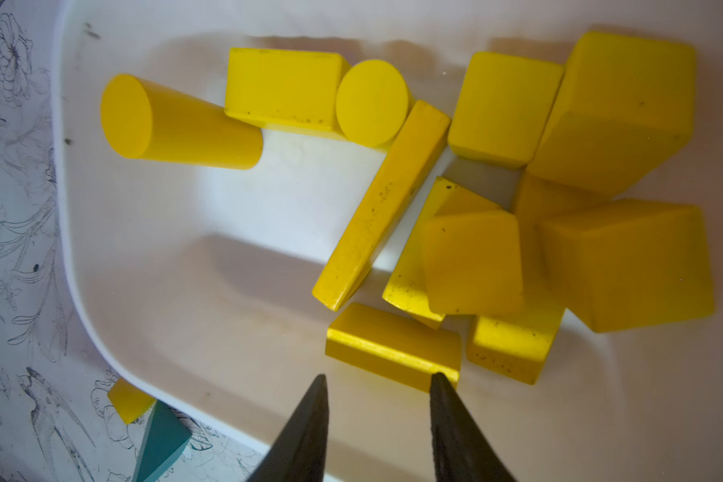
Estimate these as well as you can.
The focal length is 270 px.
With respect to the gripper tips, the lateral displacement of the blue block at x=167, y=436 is sixteen centimetres to the left.
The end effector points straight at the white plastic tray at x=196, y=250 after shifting twelve centimetres to the left and zero centimetres up.
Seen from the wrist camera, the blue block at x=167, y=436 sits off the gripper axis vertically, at thirteen centimetres down.
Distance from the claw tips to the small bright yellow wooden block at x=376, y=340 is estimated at three centimetres.
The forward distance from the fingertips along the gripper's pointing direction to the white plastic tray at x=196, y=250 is nine centimetres.
